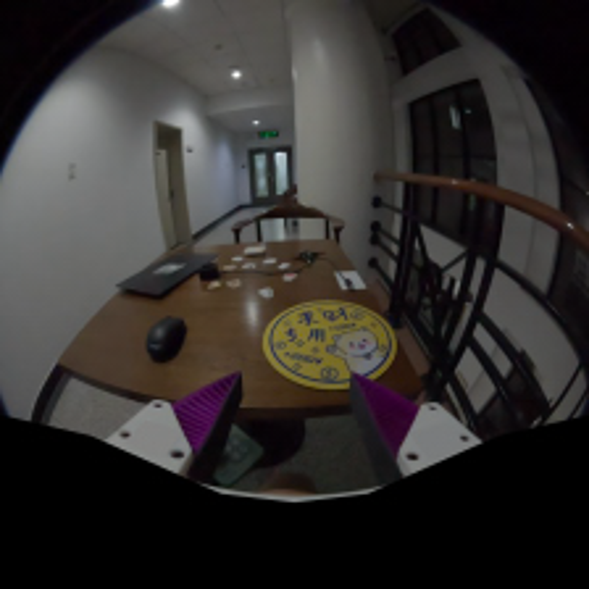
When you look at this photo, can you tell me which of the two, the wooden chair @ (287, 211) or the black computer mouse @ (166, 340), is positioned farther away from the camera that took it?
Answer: Looks like the wooden chair.
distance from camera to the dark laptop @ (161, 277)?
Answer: That's 590 mm.
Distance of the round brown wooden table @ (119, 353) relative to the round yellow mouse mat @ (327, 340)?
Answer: 383 mm or so.
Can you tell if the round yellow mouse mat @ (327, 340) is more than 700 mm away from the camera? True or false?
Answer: false
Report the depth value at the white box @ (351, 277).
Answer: Approximately 577 mm.
